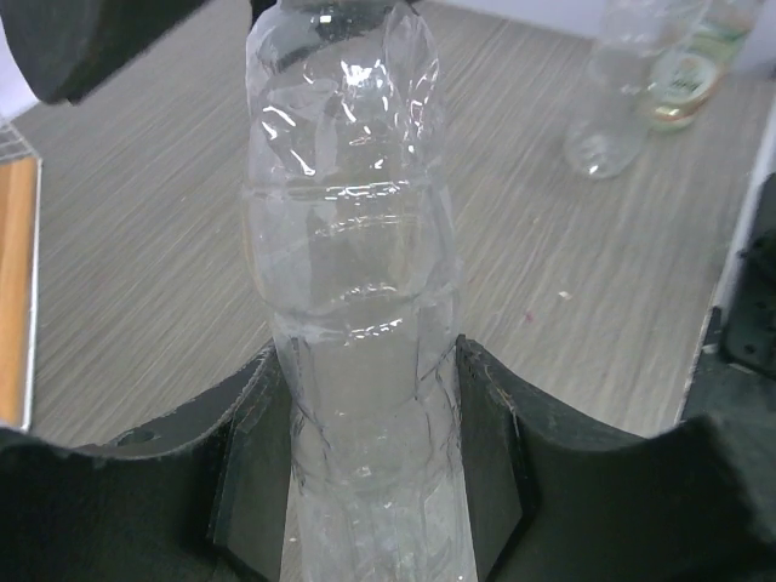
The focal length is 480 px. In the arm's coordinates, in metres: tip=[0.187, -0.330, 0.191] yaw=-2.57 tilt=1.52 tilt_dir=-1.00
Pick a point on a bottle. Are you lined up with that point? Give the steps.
Bottle: at (348, 221)
Going straight down, the gripper lands at: (378, 351)
Error right in the picture ≈ 0.000 m
Error up in the picture ≈ -0.008 m (measured parallel to the ground, though from here the point appears above the landing spot)
Picture right, in the arm's axes = (cos(yaw), sin(yaw)) = (cos(-2.57), sin(-2.57)) = (-0.841, -0.541)
Picture up, in the arm's axes = (-sin(yaw), cos(yaw)) = (0.541, -0.841)
Move = error right × picture right + error up × picture up = 0.000 × (-0.841, -0.541) + (-0.008) × (0.541, -0.841) = (-0.004, 0.007) m
Target = tip + move = (0.187, -0.330) + (-0.004, 0.007) = (0.183, -0.323) m
Distance to move = √((-0.004)² + 0.007²) = 0.008 m
Lined up (within 0.02 m)? 0.008 < 0.02, so yes
